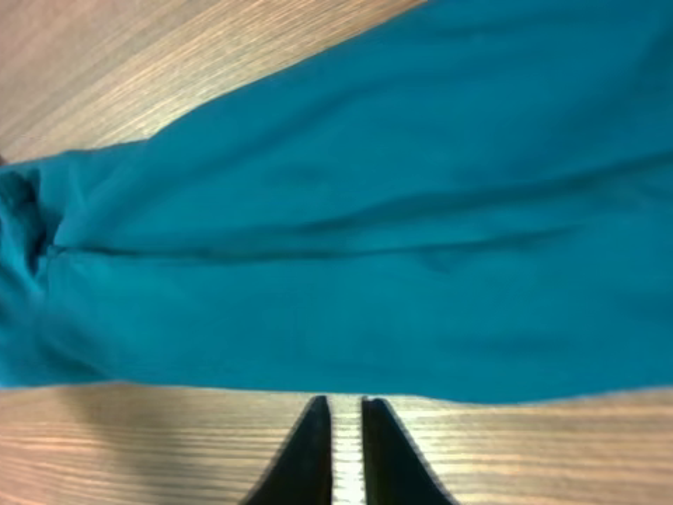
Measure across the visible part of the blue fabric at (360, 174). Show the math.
Physical size: about 19.7 cm
Edge pixels: (360, 37), (360, 392)
Size in the image = 392 - 37 = 355 px
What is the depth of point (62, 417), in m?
0.43
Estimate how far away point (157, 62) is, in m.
0.32
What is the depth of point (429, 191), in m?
0.24
